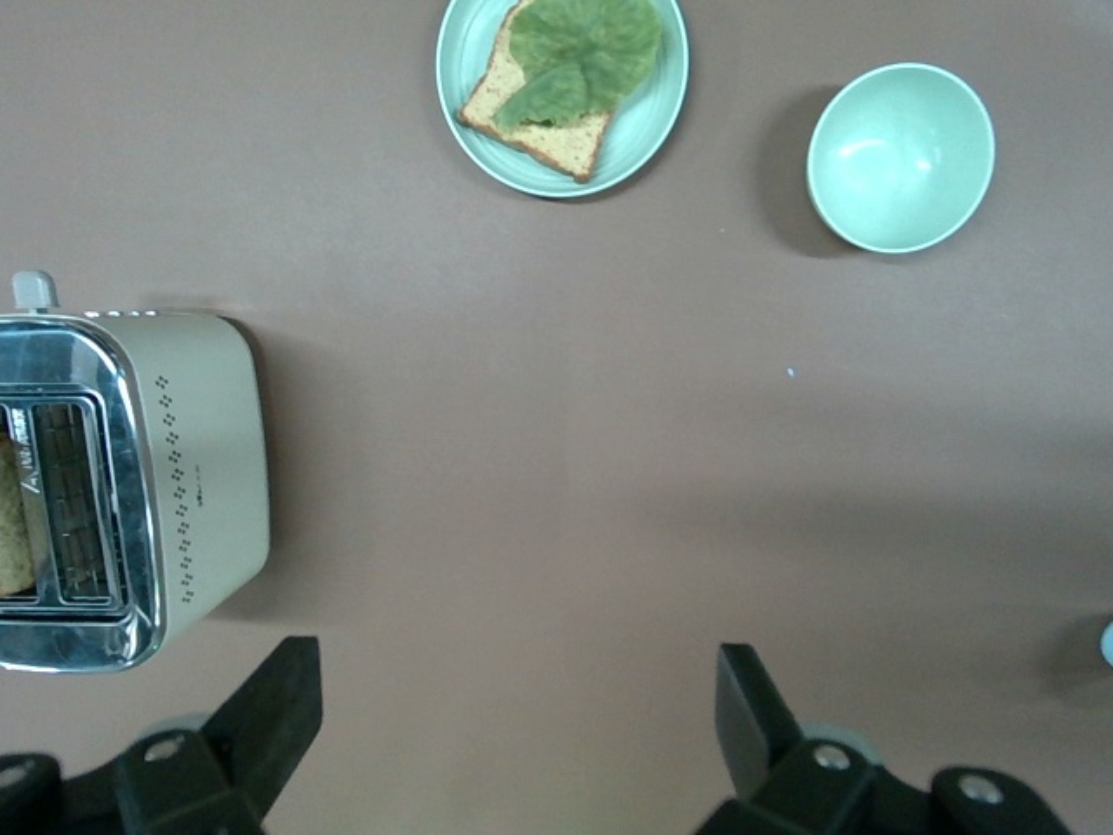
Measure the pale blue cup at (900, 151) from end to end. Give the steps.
Real size ≈ 13.8 cm
Edges: (900, 65), (900, 253)
Size in the image = 253 − 65 = 188 px
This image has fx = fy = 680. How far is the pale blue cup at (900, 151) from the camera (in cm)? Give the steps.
Distance = focal length × real size / size in the image = 680 × 13.8 / 188 = 49.9 cm
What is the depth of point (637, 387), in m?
0.595
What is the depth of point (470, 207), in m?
0.577
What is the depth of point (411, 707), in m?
0.661
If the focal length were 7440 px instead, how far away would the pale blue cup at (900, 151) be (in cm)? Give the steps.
Distance = focal length × real size / size in the image = 7440 × 13.8 / 188 = 546.1 cm
